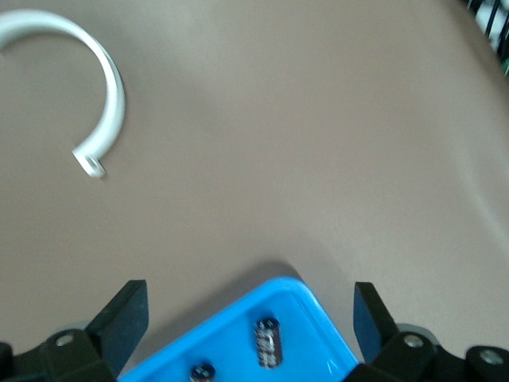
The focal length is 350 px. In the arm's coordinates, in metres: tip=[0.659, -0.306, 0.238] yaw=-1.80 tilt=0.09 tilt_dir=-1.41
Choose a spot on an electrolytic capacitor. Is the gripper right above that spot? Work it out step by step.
Electrolytic capacitor: at (268, 343)
Going straight down, the gripper lands at: (247, 211)
Error right in the picture: about 0.019 m
Error up in the picture: about -0.131 m
Picture right, in the arm's axes = (cos(yaw), sin(yaw)) = (cos(-1.80), sin(-1.80)) = (-0.227, -0.974)
Picture up, in the arm's axes = (-sin(yaw), cos(yaw)) = (0.974, -0.227)
Move = error right * picture right + error up * picture up = 0.019 * (-0.227, -0.974) + (-0.131) * (0.974, -0.227) = (-0.132, 0.011) m
Goal = tip + move = (0.659, -0.306) + (-0.132, 0.011) = (0.527, -0.295) m
Distance to move = sqrt((-0.132)^2 + 0.011^2) = 0.132 m
Lined up (within 0.02 m)? 0.132 >= 0.02, so no
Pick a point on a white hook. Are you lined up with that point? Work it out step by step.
White hook: at (11, 25)
Going straight down, the gripper lands at: (247, 211)
Error right in the picture: about -0.243 m
Error up in the picture: about 0.203 m
Picture right, in the arm's axes = (cos(yaw), sin(yaw)) = (cos(-1.80), sin(-1.80)) = (-0.227, -0.974)
Picture up, in the arm's axes = (-sin(yaw), cos(yaw)) = (0.974, -0.227)
Move = error right * picture right + error up * picture up = -0.243 * (-0.227, -0.974) + 0.203 * (0.974, -0.227) = (0.253, 0.191) m
Goal = tip + move = (0.659, -0.306) + (0.253, 0.191) = (0.912, -0.115) m
Distance to move = sqrt(0.253^2 + 0.191^2) = 0.317 m
Lined up (within 0.02 m)? 0.317 >= 0.02, so no
